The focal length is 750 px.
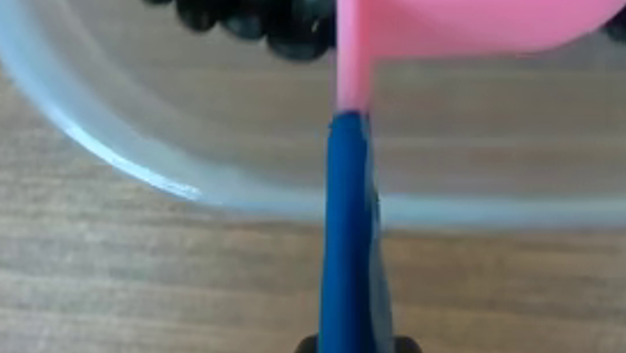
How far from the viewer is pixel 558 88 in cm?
16.8

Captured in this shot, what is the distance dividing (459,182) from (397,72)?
1.29 inches

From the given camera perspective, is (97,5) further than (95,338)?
No

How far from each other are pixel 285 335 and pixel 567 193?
0.090 metres

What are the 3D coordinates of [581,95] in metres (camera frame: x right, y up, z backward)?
(0.062, 0.019, -0.167)

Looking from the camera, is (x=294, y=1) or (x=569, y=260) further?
(x=569, y=260)

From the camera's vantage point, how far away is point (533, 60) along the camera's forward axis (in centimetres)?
16.6

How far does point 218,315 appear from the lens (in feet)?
0.720

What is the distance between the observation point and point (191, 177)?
0.107 m

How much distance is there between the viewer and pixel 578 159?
175 millimetres

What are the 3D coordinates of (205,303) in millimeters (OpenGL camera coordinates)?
(-30, -35, -218)

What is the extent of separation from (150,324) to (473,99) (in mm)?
117

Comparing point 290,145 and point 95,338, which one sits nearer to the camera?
point 290,145

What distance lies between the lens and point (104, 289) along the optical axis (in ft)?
0.730

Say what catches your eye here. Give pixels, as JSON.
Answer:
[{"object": "clear plastic tub", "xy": [556, 157]}]

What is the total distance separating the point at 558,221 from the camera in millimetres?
185

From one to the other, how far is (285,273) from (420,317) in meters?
0.039

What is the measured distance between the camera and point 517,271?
194 mm
